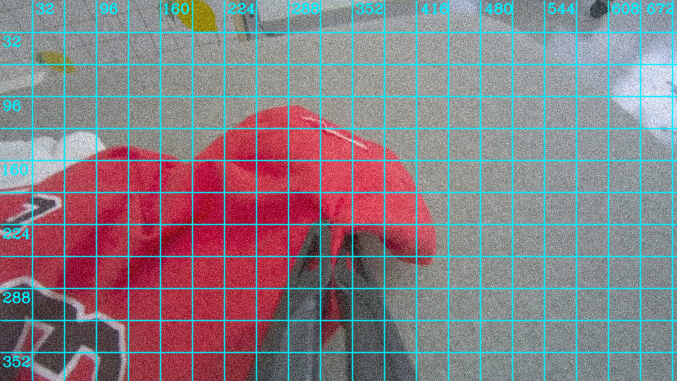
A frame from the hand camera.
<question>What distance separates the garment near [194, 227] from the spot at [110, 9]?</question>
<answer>797 millimetres.</answer>
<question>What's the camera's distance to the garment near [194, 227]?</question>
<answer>146 millimetres.</answer>
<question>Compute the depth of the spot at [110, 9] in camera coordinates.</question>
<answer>676 millimetres.</answer>
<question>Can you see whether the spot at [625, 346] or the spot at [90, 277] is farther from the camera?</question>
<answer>The spot at [625, 346].</answer>
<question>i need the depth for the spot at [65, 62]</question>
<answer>718 millimetres.</answer>
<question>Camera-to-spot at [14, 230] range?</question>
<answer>129 millimetres.</answer>
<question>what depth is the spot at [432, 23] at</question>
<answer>402 millimetres.</answer>
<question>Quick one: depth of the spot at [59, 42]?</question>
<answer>684 millimetres.</answer>
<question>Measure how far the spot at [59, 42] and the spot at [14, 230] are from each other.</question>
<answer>818 millimetres.</answer>
